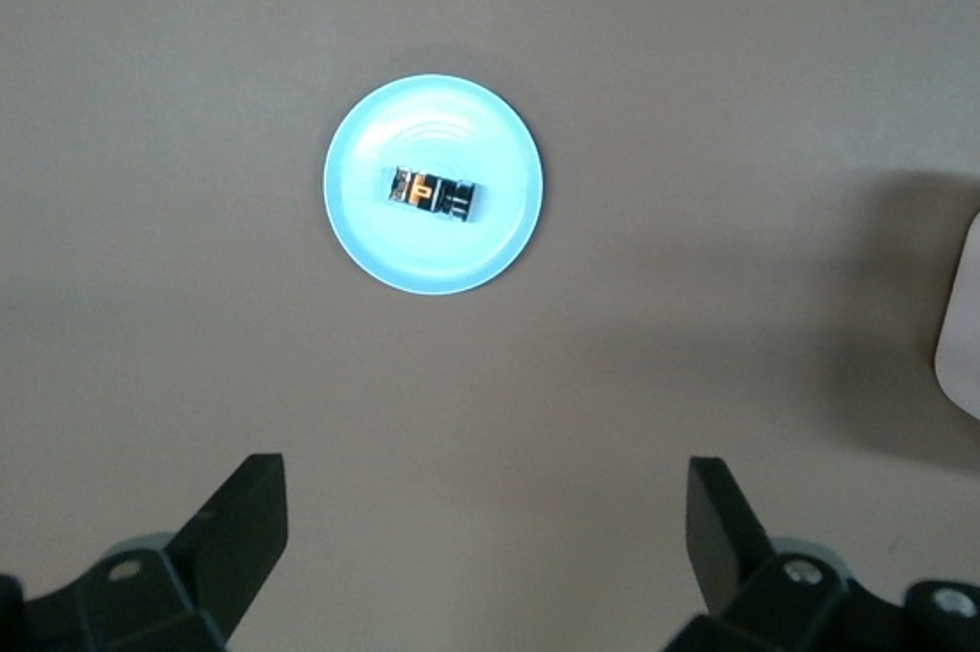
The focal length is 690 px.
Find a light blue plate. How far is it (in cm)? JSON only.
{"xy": [446, 127], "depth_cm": 58.3}
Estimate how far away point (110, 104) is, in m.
0.594
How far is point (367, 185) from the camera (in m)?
0.590
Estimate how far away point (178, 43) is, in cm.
58.8
